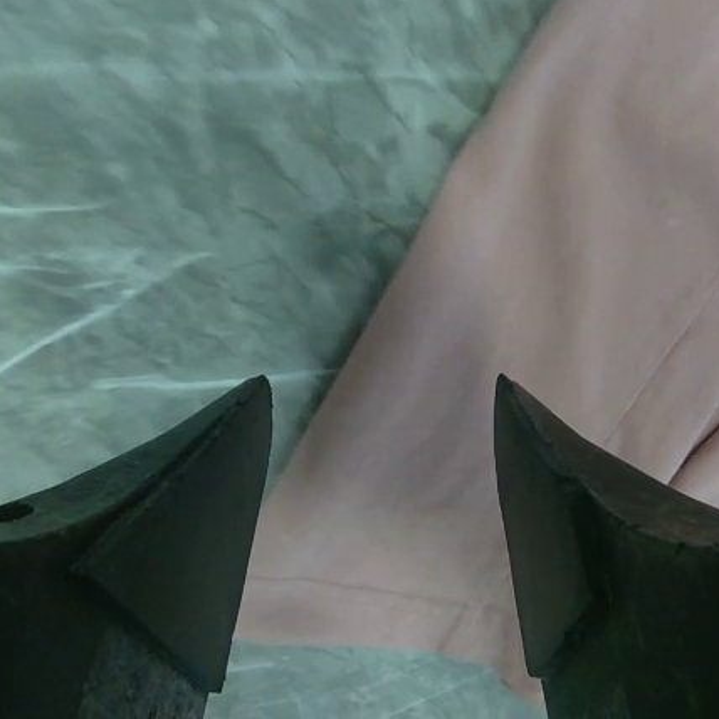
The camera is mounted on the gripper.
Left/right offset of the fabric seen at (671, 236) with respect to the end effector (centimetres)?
7.7 to the right
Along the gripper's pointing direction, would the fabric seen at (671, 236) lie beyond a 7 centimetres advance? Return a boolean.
false
